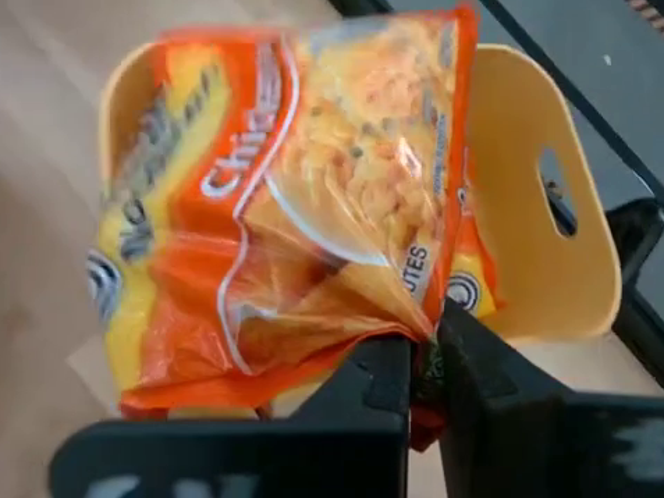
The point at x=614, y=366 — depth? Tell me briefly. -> Maybe 0.275 meters.
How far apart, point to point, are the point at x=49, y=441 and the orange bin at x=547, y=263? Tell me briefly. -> Estimated: 0.247 meters.
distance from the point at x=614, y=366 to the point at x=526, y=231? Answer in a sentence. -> The distance is about 0.120 meters.
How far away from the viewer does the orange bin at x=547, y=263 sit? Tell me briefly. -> 0.228 meters.
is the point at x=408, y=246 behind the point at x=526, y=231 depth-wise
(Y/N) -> N
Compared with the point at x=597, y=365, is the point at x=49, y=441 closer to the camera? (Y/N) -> Y
